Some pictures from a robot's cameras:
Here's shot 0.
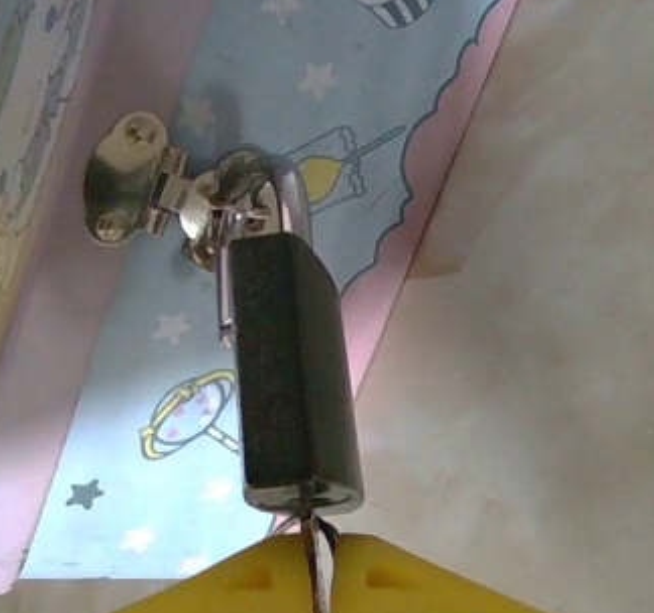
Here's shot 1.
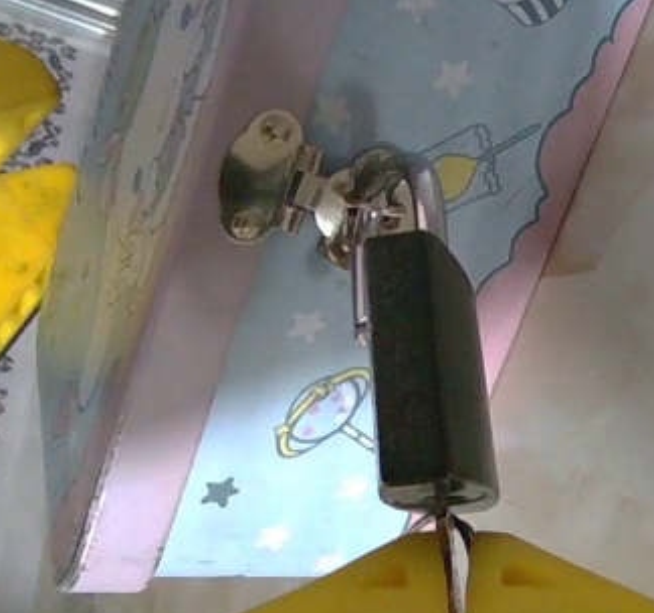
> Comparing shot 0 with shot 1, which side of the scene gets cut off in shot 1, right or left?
right
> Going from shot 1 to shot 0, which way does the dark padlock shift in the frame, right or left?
left
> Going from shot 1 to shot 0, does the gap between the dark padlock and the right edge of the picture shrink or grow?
grow
